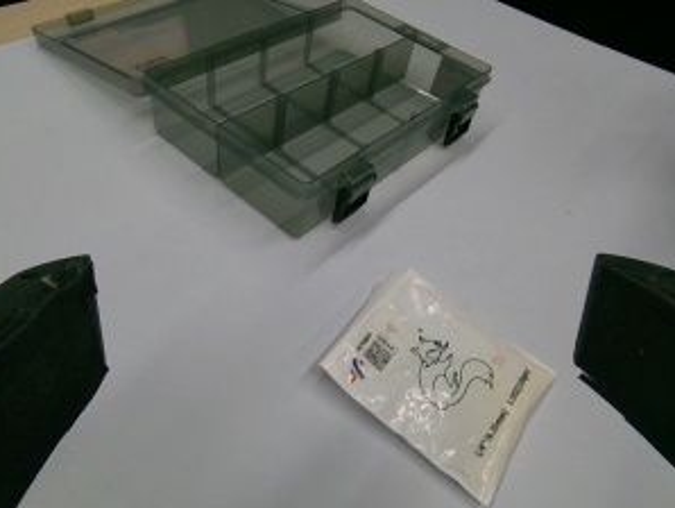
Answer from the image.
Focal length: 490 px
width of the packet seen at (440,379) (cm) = 8.8
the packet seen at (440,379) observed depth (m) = 0.223
